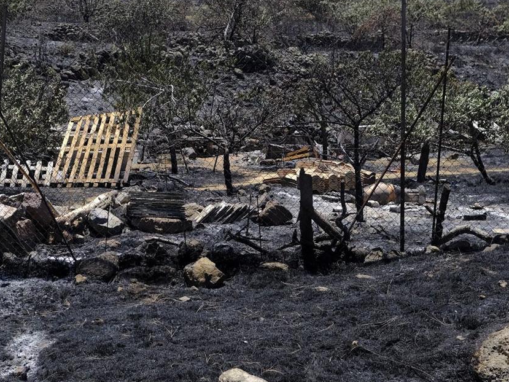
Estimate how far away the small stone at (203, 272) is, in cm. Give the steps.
Opposite edges: (182, 273), (223, 273)
Real size ≈ 32.7 cm
Size in the image = 223 − 182 = 41 px
Focal length ≈ 850 px
Depth = focal length × real size / size in the image = 850 × 32.7 / 41 = 677.9 cm
